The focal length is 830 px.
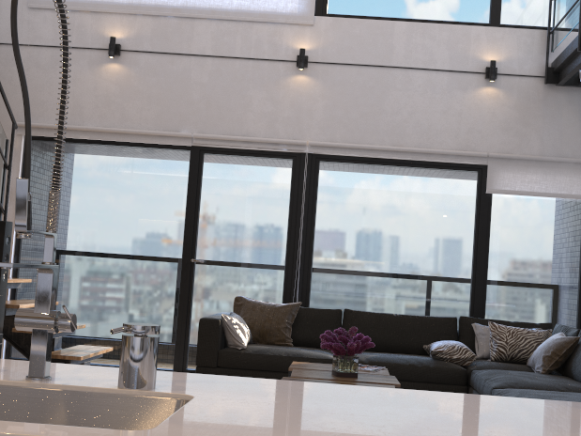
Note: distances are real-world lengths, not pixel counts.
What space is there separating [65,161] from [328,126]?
2438 mm

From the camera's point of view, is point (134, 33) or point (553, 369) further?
point (134, 33)

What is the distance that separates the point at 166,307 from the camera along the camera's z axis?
757 cm

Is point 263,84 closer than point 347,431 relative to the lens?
No

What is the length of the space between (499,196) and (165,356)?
3.34 meters

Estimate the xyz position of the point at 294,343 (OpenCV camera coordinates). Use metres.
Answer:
(0.03, 1.03, 6.86)

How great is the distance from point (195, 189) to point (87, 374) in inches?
227

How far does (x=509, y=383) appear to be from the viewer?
518 cm

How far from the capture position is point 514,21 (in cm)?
752

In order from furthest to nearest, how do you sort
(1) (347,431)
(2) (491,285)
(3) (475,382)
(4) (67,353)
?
(2) (491,285)
(4) (67,353)
(3) (475,382)
(1) (347,431)

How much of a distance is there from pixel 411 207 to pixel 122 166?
2662 mm

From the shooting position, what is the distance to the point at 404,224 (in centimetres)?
748

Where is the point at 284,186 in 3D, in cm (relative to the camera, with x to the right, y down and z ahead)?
(-5, -29, 759)

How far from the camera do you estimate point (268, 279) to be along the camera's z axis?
754cm

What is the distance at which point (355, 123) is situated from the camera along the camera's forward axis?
750cm

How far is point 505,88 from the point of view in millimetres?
7419

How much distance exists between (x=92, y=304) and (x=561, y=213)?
432 centimetres

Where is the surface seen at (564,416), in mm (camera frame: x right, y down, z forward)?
(571, 414, 1705)

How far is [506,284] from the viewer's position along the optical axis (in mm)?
7379

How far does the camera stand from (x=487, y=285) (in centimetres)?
739

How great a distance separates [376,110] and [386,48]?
0.57m

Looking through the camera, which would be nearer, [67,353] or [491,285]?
[67,353]

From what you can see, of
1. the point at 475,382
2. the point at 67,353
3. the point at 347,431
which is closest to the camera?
the point at 347,431
